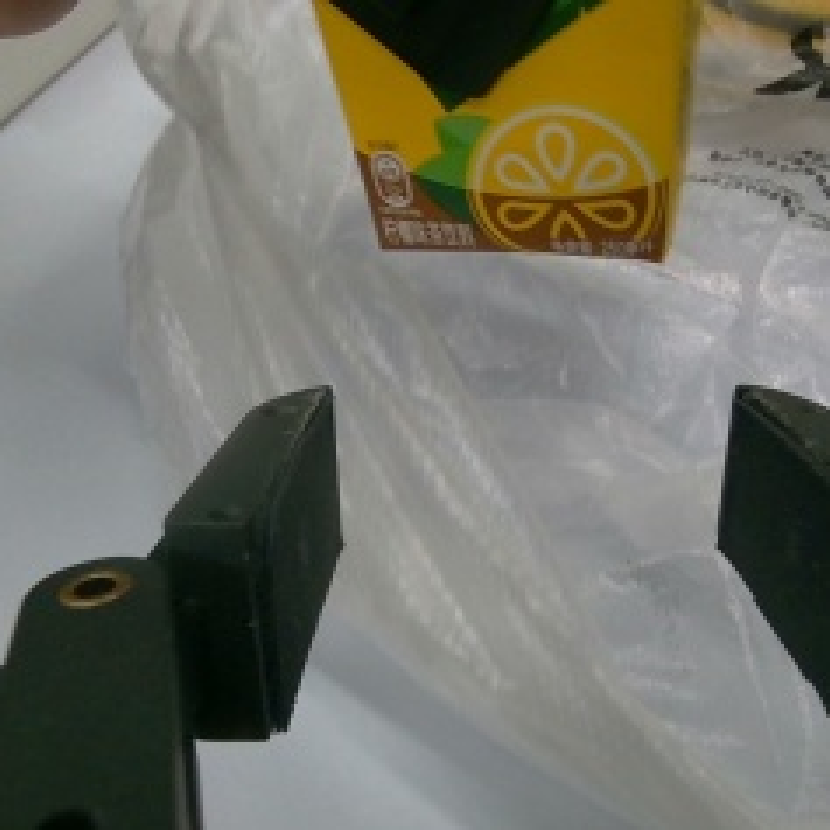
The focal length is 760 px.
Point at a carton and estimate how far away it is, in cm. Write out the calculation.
Pixel: (520, 124)
Endpoints: (348, 131), (684, 131)
Apparent span = 684 - 348 = 336 px
Real span ~ 6.2 cm
Depth = focal length * real span / apparent span = 760 * 6.2 / 336 = 14.0 cm
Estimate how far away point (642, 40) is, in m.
0.121
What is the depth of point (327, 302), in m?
0.235
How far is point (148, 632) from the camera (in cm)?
6.2
